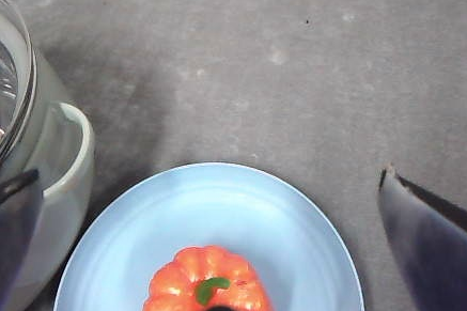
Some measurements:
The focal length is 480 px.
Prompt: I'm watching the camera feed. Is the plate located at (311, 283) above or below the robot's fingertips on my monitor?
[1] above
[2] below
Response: 2

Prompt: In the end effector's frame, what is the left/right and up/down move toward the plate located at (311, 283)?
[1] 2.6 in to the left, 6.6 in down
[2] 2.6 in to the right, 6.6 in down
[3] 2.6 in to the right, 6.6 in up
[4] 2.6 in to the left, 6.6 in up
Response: 2

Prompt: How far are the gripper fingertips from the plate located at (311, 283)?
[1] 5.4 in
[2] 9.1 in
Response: 2

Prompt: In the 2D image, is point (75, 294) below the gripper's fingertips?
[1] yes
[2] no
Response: 1

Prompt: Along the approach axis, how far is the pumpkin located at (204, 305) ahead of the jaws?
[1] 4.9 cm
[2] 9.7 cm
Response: 2

